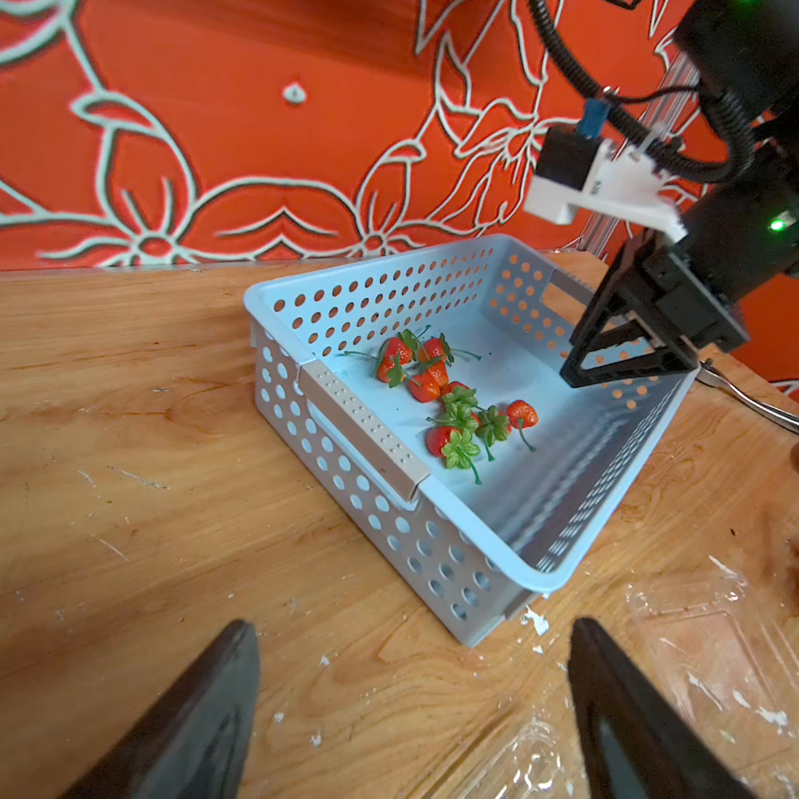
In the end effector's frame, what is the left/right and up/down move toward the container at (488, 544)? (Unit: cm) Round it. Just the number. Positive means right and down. [3, 4]
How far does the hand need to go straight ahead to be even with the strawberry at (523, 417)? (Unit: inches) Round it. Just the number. 10
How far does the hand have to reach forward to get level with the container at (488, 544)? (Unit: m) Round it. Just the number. 0.07
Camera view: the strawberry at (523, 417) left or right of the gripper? right
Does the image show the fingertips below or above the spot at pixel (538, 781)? above
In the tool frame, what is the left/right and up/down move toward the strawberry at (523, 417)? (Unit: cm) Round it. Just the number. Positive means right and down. [9, 9]
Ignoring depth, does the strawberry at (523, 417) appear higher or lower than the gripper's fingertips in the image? higher
